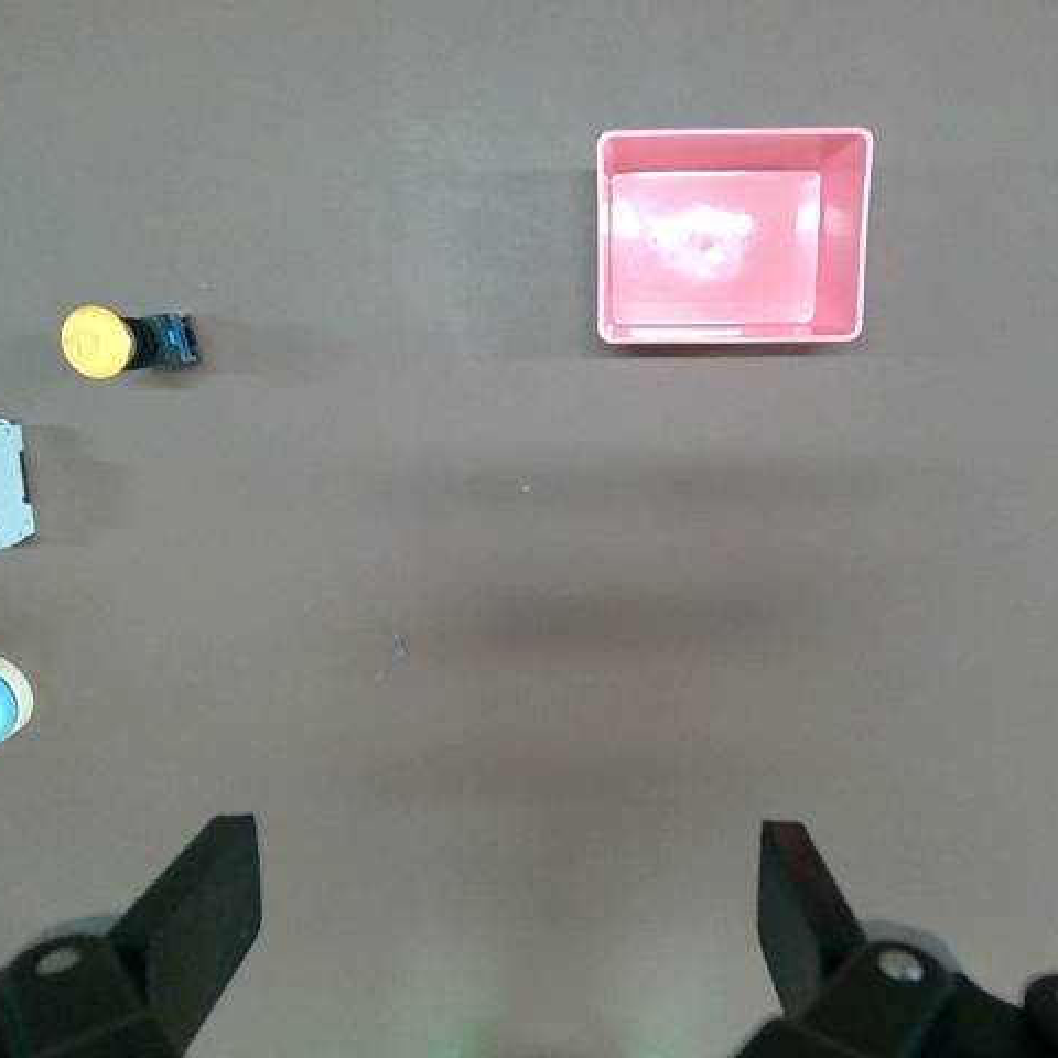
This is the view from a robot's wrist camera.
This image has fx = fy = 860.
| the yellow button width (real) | 4 cm |
